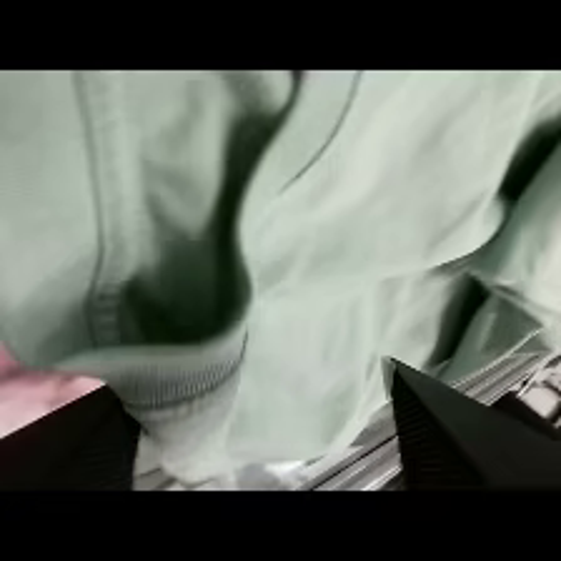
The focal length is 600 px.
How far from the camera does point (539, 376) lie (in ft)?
2.005
